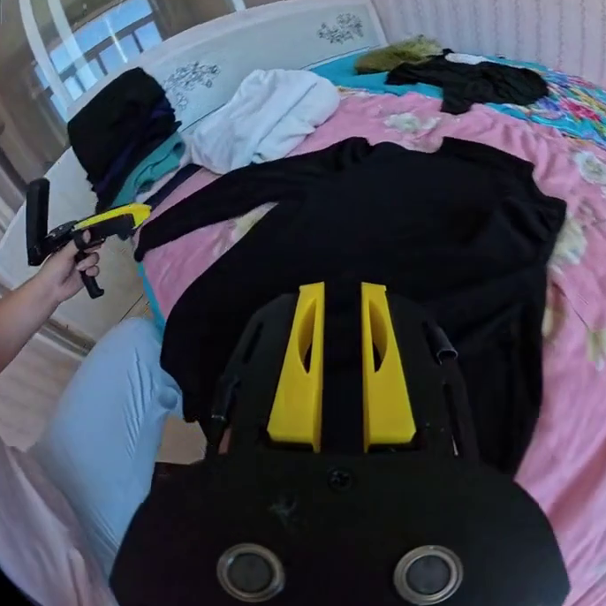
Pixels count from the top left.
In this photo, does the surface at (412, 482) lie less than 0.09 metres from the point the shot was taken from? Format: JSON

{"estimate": true}

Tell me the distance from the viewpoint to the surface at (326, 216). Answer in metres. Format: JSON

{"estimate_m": 0.316}

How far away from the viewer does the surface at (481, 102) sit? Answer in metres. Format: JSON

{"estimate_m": 0.373}

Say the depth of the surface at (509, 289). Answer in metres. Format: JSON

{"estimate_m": 0.179}

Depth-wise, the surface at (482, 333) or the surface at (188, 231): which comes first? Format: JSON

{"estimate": "surface at (482, 333)"}

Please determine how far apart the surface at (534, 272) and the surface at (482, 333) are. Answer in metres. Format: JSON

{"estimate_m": 0.096}

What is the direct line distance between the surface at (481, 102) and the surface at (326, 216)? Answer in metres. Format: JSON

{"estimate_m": 0.553}

